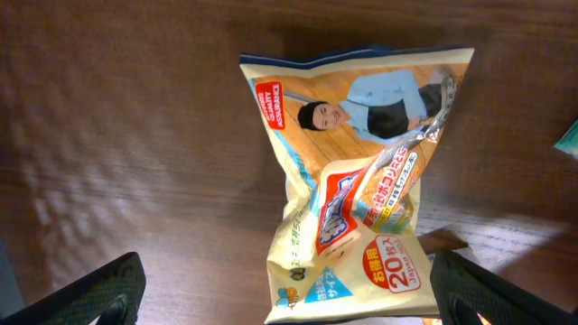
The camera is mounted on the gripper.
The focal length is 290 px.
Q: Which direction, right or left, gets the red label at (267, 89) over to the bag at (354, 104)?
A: right
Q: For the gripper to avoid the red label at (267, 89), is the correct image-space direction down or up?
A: down
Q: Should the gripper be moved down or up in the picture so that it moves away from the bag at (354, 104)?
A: down
